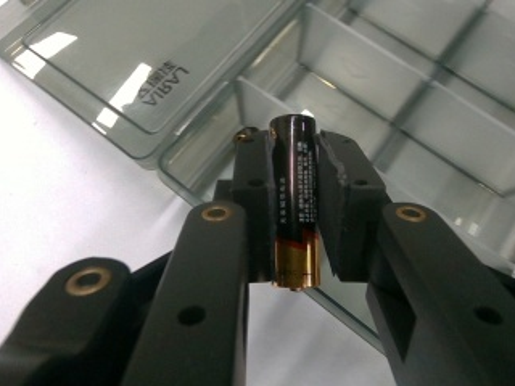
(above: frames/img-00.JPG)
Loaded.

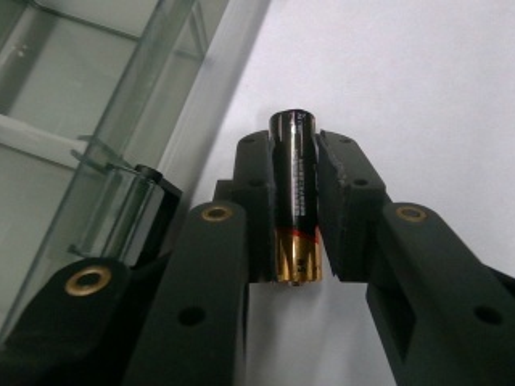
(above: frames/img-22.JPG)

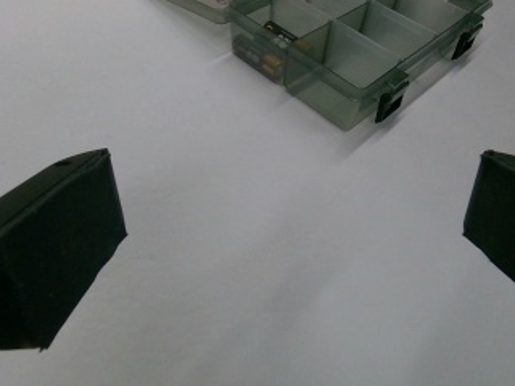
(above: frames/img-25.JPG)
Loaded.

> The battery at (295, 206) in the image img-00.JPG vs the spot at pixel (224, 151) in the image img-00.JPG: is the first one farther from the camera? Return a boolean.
False
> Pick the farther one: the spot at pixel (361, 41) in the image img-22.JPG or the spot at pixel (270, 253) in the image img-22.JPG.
The spot at pixel (361, 41) in the image img-22.JPG
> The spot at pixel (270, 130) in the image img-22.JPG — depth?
Roughly 9.9 centimetres
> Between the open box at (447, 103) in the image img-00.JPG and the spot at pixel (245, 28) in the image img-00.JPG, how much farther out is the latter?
Roughly 5.0 centimetres
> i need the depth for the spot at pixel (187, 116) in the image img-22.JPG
Roughly 11.6 centimetres
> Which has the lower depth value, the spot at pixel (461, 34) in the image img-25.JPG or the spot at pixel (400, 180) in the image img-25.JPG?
The spot at pixel (400, 180) in the image img-25.JPG
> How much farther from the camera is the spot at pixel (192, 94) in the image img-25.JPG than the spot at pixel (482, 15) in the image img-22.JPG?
14.2 centimetres
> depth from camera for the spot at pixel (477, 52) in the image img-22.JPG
Roughly 12.1 centimetres
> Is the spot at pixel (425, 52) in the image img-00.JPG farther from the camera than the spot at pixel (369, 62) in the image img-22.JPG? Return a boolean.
True
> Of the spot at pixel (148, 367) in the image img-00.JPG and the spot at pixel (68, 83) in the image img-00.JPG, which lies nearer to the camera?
The spot at pixel (148, 367) in the image img-00.JPG
